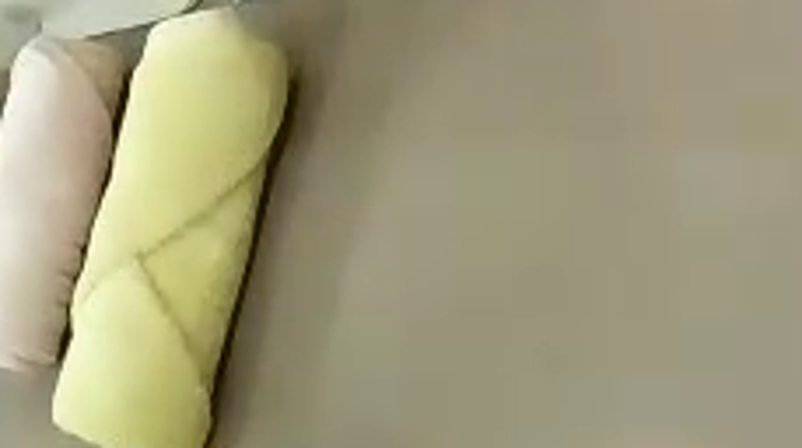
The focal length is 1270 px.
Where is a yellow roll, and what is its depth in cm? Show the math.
Location: (166, 236)
Edges: (96, 215), (249, 253)
Apparent span = √((249 − 96)² + (253 − 215)²) = 158 px
Actual span ≈ 7.9 cm
Depth = focal length × actual span / apparent span = 1270 × 7.9 / 158 = 63.5 cm
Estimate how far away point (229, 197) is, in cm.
61.3
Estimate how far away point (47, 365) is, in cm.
80.2
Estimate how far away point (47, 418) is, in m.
0.813
